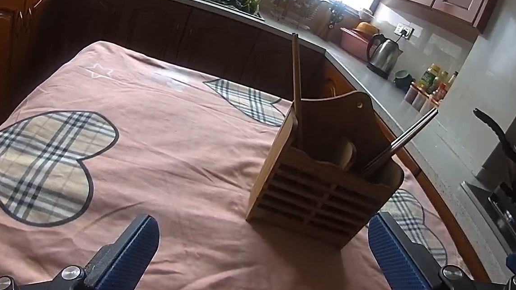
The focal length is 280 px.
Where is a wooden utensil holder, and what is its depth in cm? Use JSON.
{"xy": [300, 193], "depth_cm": 30.6}
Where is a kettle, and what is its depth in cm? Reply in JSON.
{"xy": [383, 52], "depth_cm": 145.9}
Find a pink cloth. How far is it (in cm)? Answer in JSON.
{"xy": [185, 160], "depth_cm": 36.9}
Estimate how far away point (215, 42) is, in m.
1.326
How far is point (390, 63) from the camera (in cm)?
146.8
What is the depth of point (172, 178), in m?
0.334
